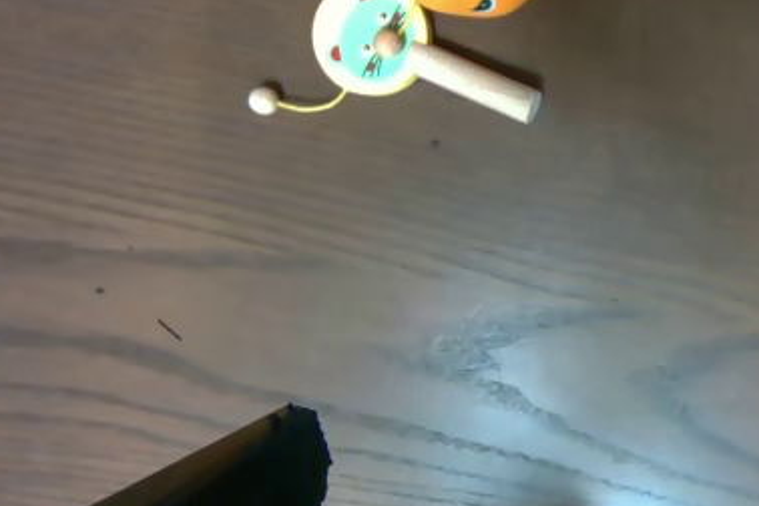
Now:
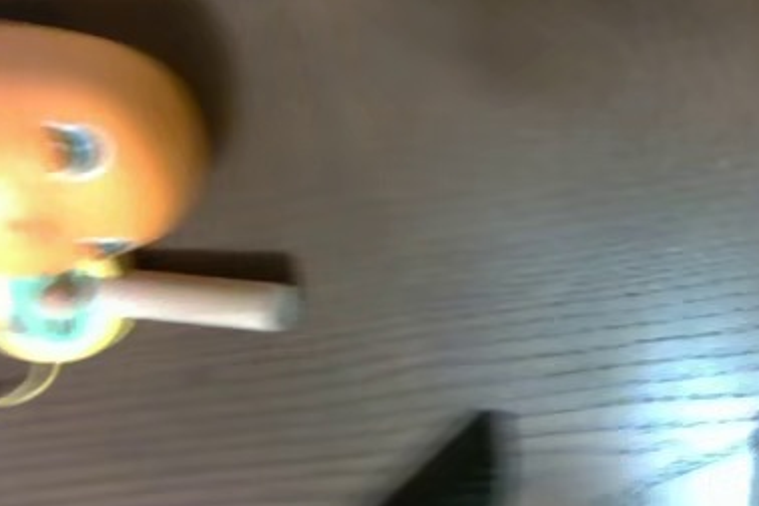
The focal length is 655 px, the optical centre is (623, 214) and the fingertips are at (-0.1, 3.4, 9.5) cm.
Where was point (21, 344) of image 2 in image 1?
[332, 68]
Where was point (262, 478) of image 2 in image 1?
[443, 238]
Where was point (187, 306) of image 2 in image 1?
[470, 79]
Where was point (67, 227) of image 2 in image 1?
out of view
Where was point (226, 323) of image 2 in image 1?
[488, 103]
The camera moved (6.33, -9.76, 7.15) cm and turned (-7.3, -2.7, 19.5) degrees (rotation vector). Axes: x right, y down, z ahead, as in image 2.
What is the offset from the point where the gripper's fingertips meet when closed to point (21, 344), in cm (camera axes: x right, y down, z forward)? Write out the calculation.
Match in image 1: (332, 68)
Lens distortion: small
Corrected for the turn = (332, 68) rotated by (7.3, 2.7, -19.5) degrees = (315, 86)
Shift in x = 315 − 21 = 294 px
Pixels from centre = 315 − 623 = -308 px
Depth = (focal length × move right − pixels from centre × move ahead) ÷ shift = (655 × 6.33 − (-308) × 7.15) ÷ 294 = (4146.15 − (-2202.2)) ÷ 294 = 6348.35 ÷ 294 = 21.6 cm
Right of the camera ≈ -20.2 cm
Down from the camera ≈ 4.4 cm
From the fingertips = (right, down, depth) − fingertips = (-20.2, 4.4, 21.6) − (-0.1, 3.4, 9.5) = (-20.1, 1.0, 12.1) cm
Is that point where the fingertips would close? no
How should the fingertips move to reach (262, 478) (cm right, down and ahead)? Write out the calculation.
Match in image 1: (443, 238)
Lens distortion: small
Corrected for the turn = (443, 238) rotated by (7.3, 2.7, -19.5) degrees = (480, 209)
Shift in y = 209 − 478 = -269 px
Pixels from centre = 209 − 214 = -5 px
Depth = (focal length × move down − pixels from centre × move ahead) ÷ shift = (655 × (-9.76) − (-5) × 7.15) ÷ (-269) = (-6392.8 − (-35.75)) ÷ (-269) = -6357.05 ÷ (-269) = 23.6 cm
Right of the camera ≈ -13.2 cm
Down from the camera ≈ 9.7 cm
From the fingertips = (right, down, depth) − fingertips = (-13.2, 9.7, 23.6) − (-0.1, 3.4, 9.5) = (-13.1, 6.3, 14.1) cm
Is that point where the fingertips would close? no
